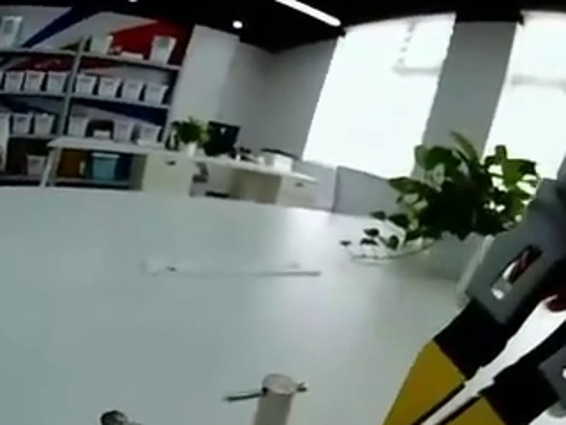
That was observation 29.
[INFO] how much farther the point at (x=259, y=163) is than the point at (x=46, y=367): 3.76 m
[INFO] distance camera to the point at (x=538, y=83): 2.27 m
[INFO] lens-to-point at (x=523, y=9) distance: 2.36 m
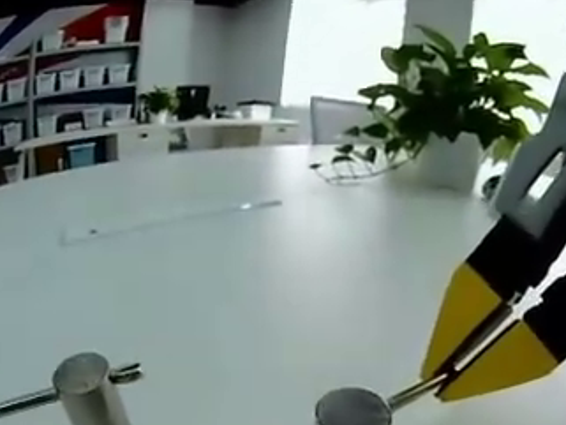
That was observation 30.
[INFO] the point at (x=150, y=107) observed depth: 3.14 m
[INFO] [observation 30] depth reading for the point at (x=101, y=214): 0.47 m
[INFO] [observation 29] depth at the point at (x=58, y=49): 4.13 m
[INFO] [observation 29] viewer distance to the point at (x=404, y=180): 0.88 m
